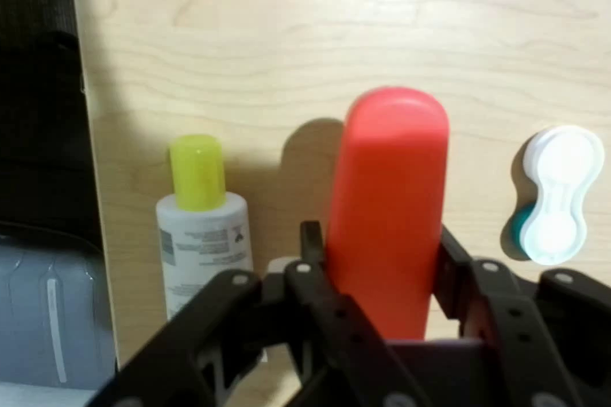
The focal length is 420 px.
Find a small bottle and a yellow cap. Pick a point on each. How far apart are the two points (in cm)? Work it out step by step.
Small bottle: at (201, 213), depth ≈ 18.4 cm
Yellow cap: at (196, 158), depth ≈ 17.7 cm
Gap across the image ≈ 2.3 cm
Depth gap = 18.4 - 17.7 = 0.7 cm
Straight-line distance = √(gap across the image² + depth gap²) = √(2.3² + 0.7²) = 2.4 cm
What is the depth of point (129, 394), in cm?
7.9
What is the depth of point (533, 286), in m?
0.13
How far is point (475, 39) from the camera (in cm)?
18.5
